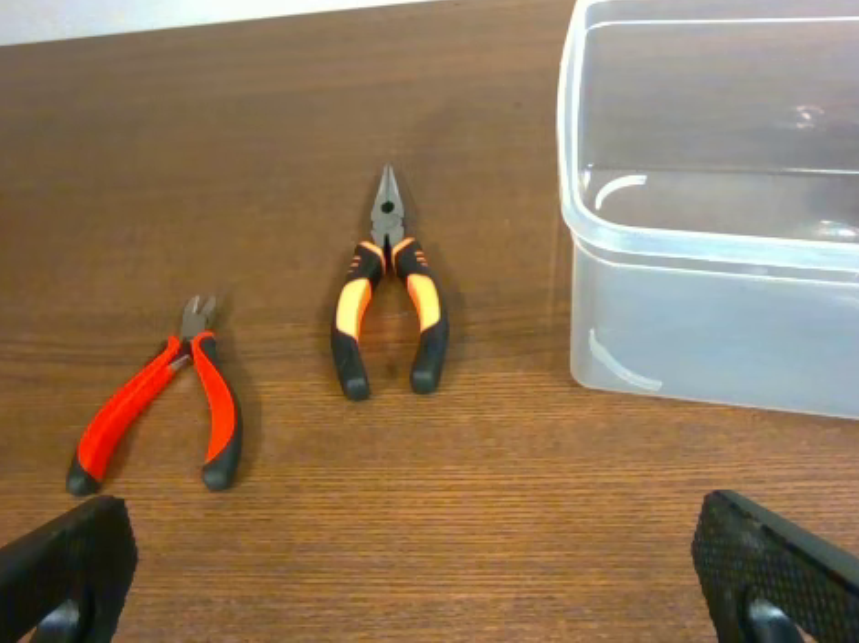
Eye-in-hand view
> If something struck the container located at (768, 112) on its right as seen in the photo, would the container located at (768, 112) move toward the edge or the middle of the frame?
The middle.
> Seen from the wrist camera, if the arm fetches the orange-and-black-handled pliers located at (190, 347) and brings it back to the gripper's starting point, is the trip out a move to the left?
Yes.
